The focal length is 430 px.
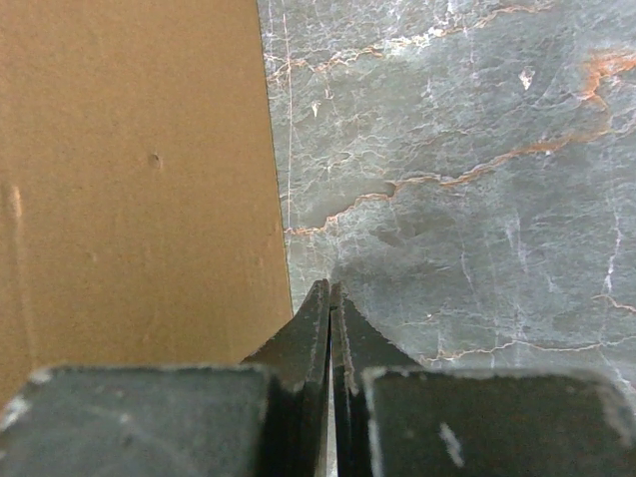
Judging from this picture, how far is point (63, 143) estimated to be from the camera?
0.102 meters

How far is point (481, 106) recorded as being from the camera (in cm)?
12.9

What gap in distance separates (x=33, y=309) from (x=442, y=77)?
126 mm

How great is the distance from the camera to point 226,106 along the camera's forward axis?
0.152 meters

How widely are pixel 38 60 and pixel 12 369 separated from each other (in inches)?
2.66

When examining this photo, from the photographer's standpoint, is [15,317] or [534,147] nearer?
[15,317]

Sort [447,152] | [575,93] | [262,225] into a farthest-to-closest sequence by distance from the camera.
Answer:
1. [262,225]
2. [447,152]
3. [575,93]

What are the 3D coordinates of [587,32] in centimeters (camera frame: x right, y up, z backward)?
(7.3, 5.6, -11.3)

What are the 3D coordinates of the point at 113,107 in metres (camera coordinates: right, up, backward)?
(-0.053, 0.034, -0.114)

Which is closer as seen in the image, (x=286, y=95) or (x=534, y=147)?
(x=534, y=147)

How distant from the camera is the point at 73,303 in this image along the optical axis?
100 millimetres

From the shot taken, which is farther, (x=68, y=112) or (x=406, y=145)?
(x=406, y=145)

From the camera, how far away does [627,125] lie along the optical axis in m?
0.109

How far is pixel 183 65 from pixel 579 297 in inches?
5.38

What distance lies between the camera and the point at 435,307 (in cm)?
14.1

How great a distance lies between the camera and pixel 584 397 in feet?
0.104

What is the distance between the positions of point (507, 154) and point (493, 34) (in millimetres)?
36

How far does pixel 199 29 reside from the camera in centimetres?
14.4

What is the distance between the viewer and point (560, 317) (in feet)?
0.395

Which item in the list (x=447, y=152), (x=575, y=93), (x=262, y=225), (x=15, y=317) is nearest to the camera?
(x=15, y=317)

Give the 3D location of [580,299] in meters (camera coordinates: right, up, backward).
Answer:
(0.074, -0.017, -0.117)

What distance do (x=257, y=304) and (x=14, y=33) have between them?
0.328 feet

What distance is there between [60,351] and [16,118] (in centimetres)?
5.1
